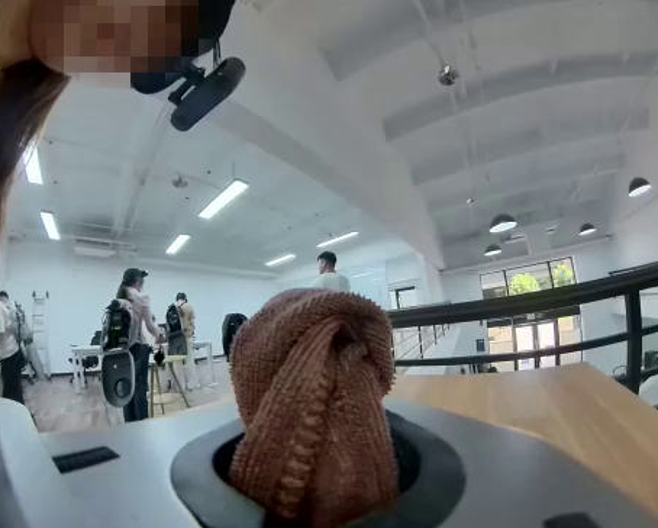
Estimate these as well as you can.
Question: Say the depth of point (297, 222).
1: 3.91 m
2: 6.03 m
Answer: 2

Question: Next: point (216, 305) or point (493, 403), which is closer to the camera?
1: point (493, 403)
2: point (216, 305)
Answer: 1

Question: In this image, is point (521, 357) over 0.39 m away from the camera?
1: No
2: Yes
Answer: 2

